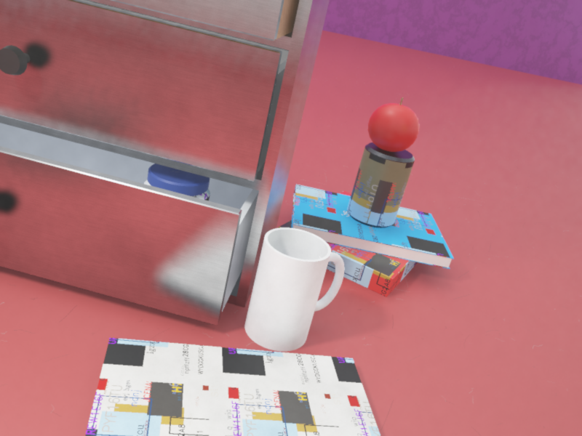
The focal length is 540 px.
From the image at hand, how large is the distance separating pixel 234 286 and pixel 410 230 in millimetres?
311

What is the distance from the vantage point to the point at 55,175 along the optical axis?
524 millimetres

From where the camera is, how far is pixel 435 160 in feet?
4.638

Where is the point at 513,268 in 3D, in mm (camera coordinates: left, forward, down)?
(-365, 896, 83)

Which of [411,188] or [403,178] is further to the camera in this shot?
[411,188]

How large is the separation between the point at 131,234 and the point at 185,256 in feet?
0.187

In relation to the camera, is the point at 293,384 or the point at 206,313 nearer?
the point at 293,384

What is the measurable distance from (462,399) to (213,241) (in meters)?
0.304

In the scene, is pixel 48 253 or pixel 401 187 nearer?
pixel 48 253

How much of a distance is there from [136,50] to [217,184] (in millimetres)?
247

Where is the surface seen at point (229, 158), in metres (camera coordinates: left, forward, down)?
(0.062, 0.548, -0.060)

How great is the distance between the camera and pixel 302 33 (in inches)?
19.80

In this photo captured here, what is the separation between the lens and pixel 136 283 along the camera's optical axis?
558 mm

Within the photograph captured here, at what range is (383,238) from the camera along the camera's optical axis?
0.772 m

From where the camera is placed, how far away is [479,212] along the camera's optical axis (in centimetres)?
111.4

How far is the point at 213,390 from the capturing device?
47.9cm

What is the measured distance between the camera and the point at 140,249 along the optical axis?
54.2cm
